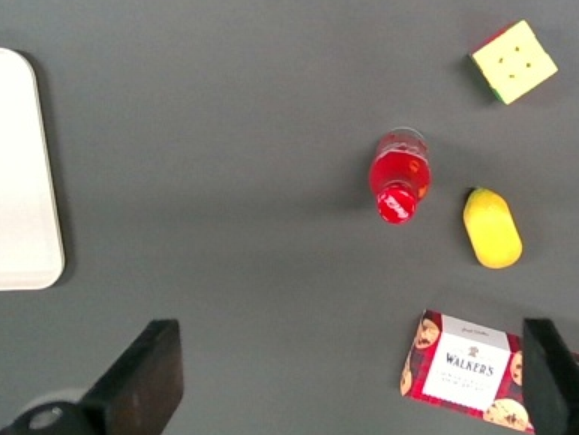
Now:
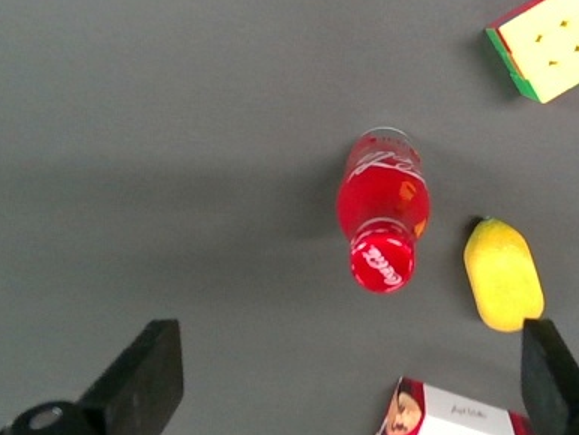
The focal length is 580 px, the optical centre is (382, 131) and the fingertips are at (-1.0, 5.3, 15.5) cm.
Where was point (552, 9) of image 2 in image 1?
[508, 40]
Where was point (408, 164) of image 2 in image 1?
[415, 149]
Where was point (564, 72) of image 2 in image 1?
[520, 82]
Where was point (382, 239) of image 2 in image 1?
[395, 191]
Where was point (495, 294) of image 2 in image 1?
[486, 241]
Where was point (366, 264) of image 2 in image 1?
[387, 207]
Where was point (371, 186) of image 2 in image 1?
[389, 164]
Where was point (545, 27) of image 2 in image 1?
[504, 52]
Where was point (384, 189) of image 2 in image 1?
[398, 165]
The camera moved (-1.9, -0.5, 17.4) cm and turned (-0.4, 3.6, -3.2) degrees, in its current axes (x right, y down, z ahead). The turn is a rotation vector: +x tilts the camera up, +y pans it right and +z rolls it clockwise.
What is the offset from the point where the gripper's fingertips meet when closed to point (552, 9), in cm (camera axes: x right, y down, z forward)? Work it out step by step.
Match in image 1: (508, 40)
Lens distortion: small
With the camera's turn undone = (508, 40) rotated by (0.4, -3.6, 3.2) degrees = (475, 43)
Parallax in x = 475 - 552 = -77 px
Pixels from centre = 475 - 382 = 93 px
Depth = (focal length * move right - pixels from centre * move ahead) / parallax = (580 * (-1.9) - 93 * 17.4) / (-77) = (-1102 - 1618.2) / (-77) = -2720.2 / (-77) = 35.3 cm
Right of the camera = (x - centre x) * depth / focal length = (552 - 382) * 35.3 / 580 = 10.3 cm
Down from the camera = (y - centre y) * depth / focal length = (9 - 131) * 35.3 / 580 = -7.4 cm
From the fingertips = (right, down, depth) - fingertips = (10.3, -7.4, 35.3) - (-1.0, 5.3, 15.5) = (11.3, -12.7, 19.8) cm
Is that point where the fingertips would close? no
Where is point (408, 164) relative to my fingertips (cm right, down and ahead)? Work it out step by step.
Match in image 1: (415, 149)
Lens distortion: small
With the camera's turn undone = (415, 149) rotated by (0.4, -3.6, 3.2) degrees = (378, 146)
Parallax in x = 378 - 408 = -30 px
Pixels from centre = 378 - 382 = -4 px
Depth = (focal length * move right - pixels from centre * move ahead) / parallax = (580 * (-1.9) - (-4) * 17.4) / (-30) = (-1102 - (-69.6)) / (-30) = -1032.4 / (-30) = 34.4 cm
Right of the camera = (x - centre x) * depth / focal length = (408 - 382) * 34.4 / 580 = 1.5 cm
Down from the camera = (y - centre y) * depth / focal length = (164 - 131) * 34.4 / 580 = 2.0 cm
From the fingertips = (right, down, depth) - fingertips = (1.5, 2.0, 34.4) - (-1.0, 5.3, 15.5) = (2.5, -3.3, 18.9) cm
Is that point where the fingertips would close? no
